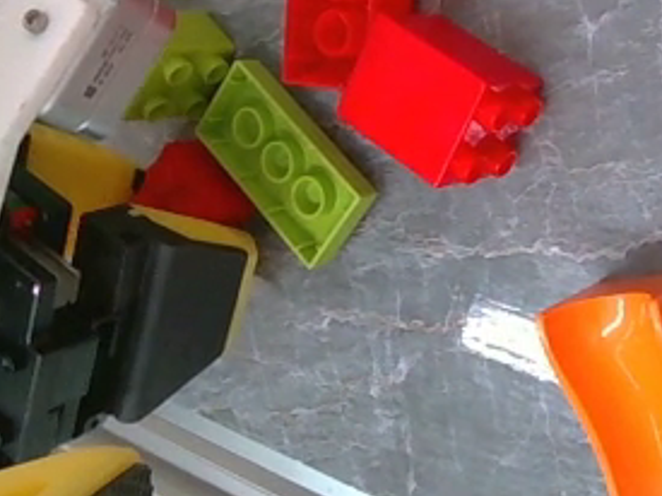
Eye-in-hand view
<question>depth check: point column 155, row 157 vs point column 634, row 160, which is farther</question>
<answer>point column 155, row 157</answer>
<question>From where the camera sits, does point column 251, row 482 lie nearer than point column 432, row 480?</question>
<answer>no</answer>
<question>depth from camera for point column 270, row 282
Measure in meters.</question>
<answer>0.329 m</answer>
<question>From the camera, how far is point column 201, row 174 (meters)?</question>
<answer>0.323 m</answer>
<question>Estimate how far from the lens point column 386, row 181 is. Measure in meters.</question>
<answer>0.290 m</answer>
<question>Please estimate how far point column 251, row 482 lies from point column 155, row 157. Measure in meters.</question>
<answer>0.120 m</answer>
